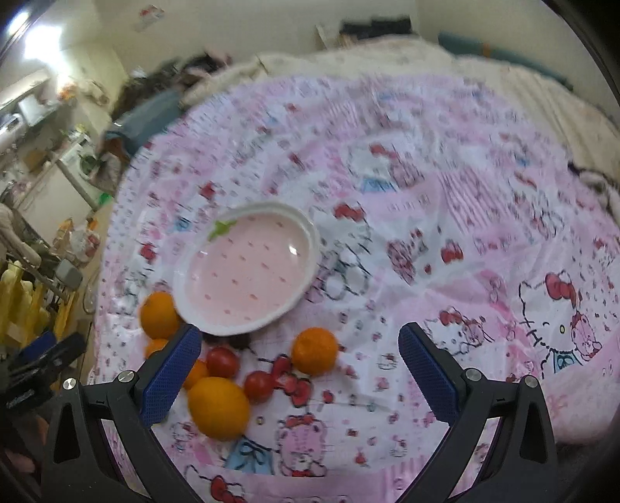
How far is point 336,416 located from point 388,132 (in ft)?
1.467

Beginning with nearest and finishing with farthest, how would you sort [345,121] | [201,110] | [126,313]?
[126,313]
[345,121]
[201,110]

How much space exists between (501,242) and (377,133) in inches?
11.61

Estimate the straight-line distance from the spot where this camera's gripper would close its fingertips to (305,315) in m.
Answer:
0.112

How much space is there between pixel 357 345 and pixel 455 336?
0.096 m

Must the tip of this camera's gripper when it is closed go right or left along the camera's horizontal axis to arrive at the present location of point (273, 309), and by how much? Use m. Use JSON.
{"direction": "left", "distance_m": 0.030}

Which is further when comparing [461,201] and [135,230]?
[135,230]

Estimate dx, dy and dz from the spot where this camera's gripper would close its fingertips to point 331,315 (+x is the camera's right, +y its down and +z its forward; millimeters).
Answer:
(30, 21, 99)

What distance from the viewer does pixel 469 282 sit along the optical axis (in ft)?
0.693

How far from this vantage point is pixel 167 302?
0.833 ft

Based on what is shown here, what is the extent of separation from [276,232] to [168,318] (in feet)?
0.593

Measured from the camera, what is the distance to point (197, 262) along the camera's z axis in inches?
12.45

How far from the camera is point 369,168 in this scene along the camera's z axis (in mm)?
348

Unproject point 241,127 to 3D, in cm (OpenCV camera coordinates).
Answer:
(-14.6, -32.1, 51.3)

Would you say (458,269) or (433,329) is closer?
(433,329)

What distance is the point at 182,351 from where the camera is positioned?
89mm

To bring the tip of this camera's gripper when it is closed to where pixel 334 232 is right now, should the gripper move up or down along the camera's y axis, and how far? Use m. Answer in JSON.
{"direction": "up", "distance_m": 0.067}

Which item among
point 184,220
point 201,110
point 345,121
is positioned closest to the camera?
point 184,220

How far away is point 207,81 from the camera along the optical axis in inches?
27.58

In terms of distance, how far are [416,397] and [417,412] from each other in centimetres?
1.4

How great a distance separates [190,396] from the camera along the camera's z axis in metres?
0.174

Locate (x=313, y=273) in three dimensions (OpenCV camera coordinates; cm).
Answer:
(1.3, 1.7, 24.3)

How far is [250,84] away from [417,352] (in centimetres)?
89.7

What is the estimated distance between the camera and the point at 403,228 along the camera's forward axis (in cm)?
26.6

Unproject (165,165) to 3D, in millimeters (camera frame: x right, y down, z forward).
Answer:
(-326, -222, 479)

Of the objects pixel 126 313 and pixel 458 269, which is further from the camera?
pixel 126 313

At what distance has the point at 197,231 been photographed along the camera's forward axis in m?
0.358
